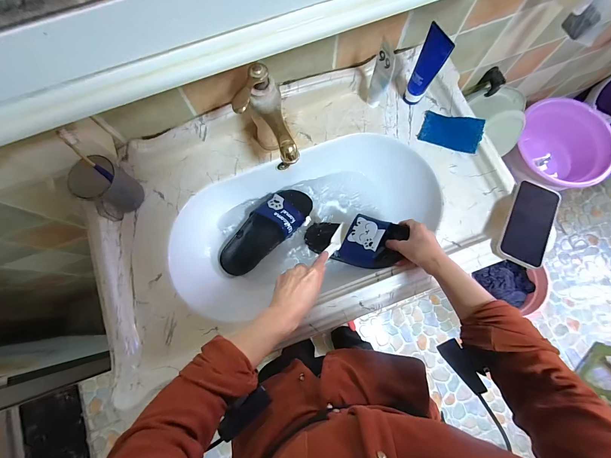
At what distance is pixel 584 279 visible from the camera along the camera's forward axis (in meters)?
1.372

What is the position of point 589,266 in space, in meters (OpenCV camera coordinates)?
(1.426, 0.185, 1.387)

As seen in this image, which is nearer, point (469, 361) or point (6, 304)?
point (469, 361)

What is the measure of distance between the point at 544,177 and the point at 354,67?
0.888 m

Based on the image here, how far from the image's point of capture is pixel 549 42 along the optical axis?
29.73 inches

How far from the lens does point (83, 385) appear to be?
115.8 centimetres

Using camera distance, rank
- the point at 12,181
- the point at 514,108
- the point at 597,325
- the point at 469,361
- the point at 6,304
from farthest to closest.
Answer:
1. the point at 597,325
2. the point at 6,304
3. the point at 514,108
4. the point at 12,181
5. the point at 469,361

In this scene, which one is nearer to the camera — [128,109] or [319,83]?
[128,109]

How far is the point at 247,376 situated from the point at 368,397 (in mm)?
157

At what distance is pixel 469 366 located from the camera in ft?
1.214

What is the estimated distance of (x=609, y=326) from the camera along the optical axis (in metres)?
1.302

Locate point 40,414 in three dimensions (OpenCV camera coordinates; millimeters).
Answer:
(-1083, 757, 1133)

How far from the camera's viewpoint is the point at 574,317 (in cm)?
130.4

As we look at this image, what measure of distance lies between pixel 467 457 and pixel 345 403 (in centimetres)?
19.3

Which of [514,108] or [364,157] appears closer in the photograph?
[364,157]

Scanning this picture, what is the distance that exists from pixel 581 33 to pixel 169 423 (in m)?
0.960

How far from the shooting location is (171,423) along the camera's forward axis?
27.1 centimetres

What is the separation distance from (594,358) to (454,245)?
136.0 centimetres

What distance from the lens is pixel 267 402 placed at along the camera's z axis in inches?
14.21

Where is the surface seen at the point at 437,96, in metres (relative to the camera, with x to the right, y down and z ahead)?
(0.287, -0.290, 0.602)

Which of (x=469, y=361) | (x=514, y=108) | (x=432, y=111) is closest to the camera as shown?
(x=469, y=361)

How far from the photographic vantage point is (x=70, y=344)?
0.834 m

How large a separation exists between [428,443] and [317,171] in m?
0.589
